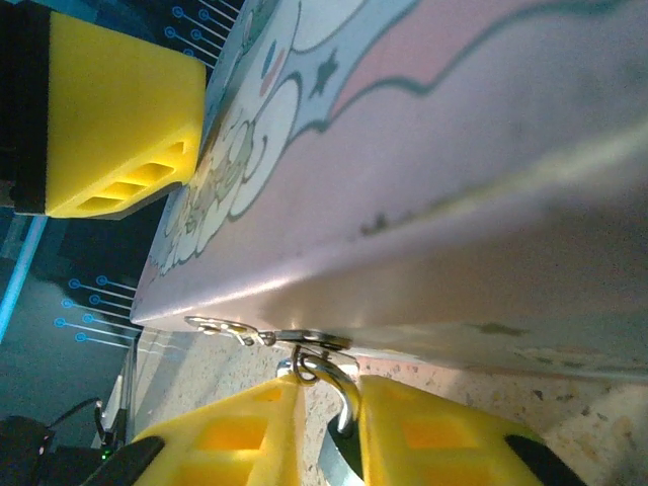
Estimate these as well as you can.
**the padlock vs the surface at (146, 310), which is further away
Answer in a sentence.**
Measured from the camera, the farther of the padlock and the surface at (146, 310) is the surface at (146, 310).

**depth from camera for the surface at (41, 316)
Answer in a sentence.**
Looking through the camera, the surface at (41, 316) is about 674 mm away.

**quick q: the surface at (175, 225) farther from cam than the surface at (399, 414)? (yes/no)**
Yes.

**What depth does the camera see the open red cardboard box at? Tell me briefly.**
This photo doesn't show any open red cardboard box.

